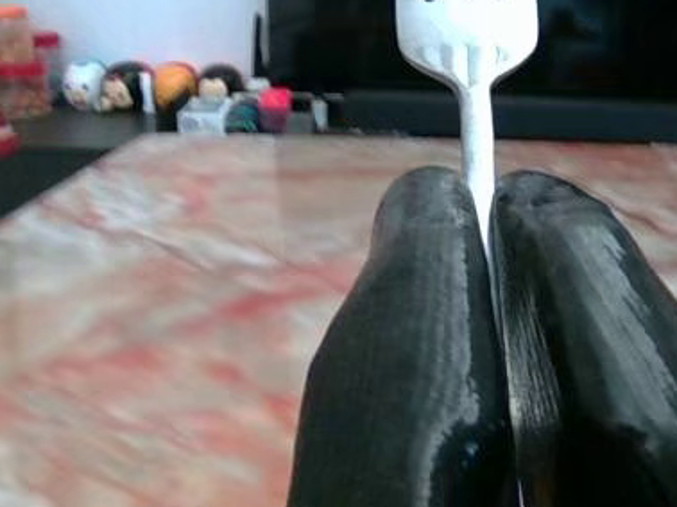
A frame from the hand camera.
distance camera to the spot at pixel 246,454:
33 cm
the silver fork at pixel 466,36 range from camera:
12 cm
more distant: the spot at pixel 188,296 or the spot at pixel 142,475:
the spot at pixel 188,296
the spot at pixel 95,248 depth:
56 cm
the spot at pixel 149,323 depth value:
45 cm
